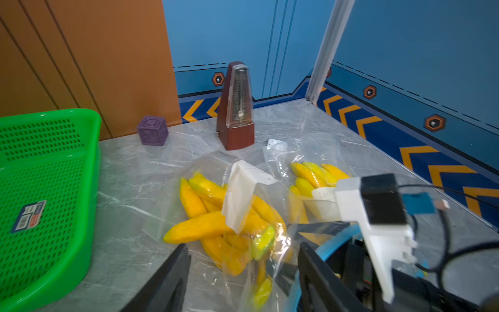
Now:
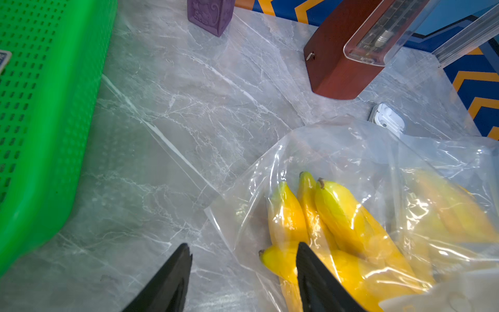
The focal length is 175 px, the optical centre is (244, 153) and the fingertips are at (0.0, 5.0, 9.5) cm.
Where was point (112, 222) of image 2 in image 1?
[114, 264]
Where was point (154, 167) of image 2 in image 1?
[134, 226]
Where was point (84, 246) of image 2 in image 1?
[99, 282]
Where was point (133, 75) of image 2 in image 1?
[115, 184]
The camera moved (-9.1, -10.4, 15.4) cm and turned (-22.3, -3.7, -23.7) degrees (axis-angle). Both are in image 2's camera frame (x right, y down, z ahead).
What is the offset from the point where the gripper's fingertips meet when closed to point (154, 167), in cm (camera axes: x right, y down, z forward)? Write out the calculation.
Match in image 1: (134, 226)
Lens distortion: small, but non-square pixels can throw off triangulation
Estimated depth ≈ 19.0 cm
Right of the camera = (x − centre x) × depth ÷ focal length = (154 − 244) × 19.0 ÷ 175 = -9.8 cm
Down from the camera = (y − centre y) × depth ÷ focal length = (167 − 153) × 19.0 ÷ 175 = 1.5 cm
From the fingertips = (right, down, depth) − fingertips = (-9.8, 1.5, 19.0) − (0.0, 5.0, 9.5) = (-9.8, -3.5, 9.5) cm
Would the fingertips close on that exact spot? no
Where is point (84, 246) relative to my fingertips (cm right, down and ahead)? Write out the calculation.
Match in image 1: (99, 282)
Lens distortion: small
Without the rotation = (99, 282) rotated by (22.3, 3.7, 23.7) degrees = (112, 143)
Shift in y = 143 − 246 = -103 px
Pixels from centre = 143 − 153 = -10 px
Depth = (focal length × move down − pixels from centre × move ahead) ÷ shift = (175 × (-10.4) − (-10) × 15.4) ÷ (-103) = (-1820 − (-154)) ÷ (-103) = -1666 ÷ (-103) = 16.2 cm
Right of the camera ≈ -14.8 cm
Down from the camera ≈ 8.1 cm
From the fingertips = (right, down, depth) − fingertips = (-14.8, 8.1, 16.2) − (0.0, 5.0, 9.5) = (-14.8, 3.1, 6.7) cm
Would the fingertips close on that exact spot? no
